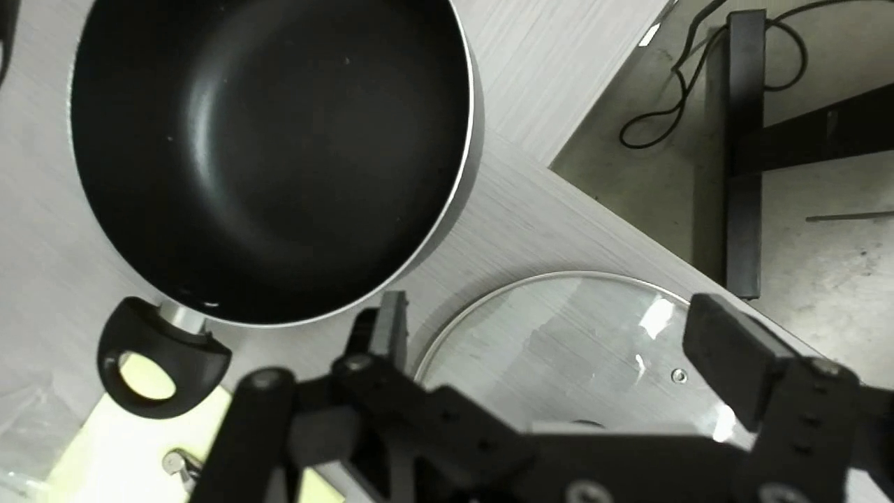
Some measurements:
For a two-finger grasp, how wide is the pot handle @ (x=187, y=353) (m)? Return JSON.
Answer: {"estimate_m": 0.073}
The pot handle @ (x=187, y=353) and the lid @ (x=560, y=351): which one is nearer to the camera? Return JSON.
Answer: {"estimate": "pot handle"}
